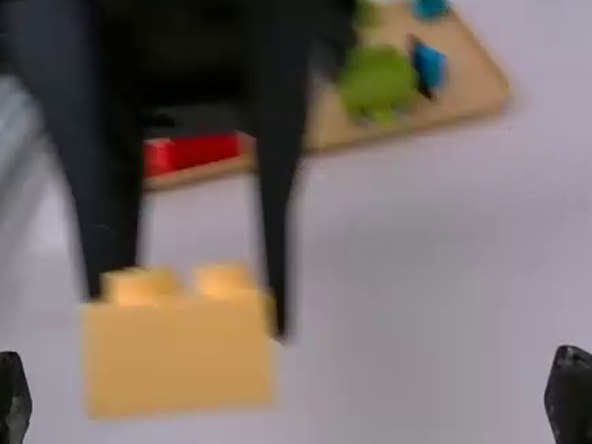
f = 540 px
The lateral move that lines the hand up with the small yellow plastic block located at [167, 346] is 2.3 cm to the left.
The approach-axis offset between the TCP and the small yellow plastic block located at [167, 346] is 0.6 cm.
